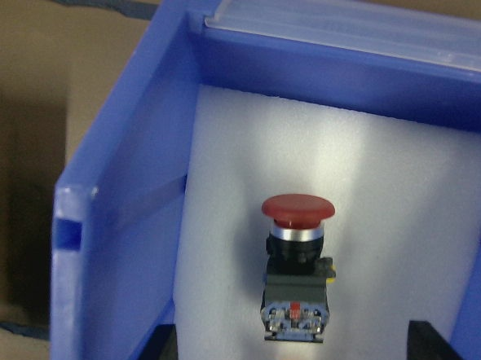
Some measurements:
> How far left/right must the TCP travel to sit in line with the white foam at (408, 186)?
7.1 cm to the right.
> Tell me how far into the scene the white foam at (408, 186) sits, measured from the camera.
Approx. 21.6 cm.
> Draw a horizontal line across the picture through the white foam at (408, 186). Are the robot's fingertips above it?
No.
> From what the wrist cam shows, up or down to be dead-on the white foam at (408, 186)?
Up.
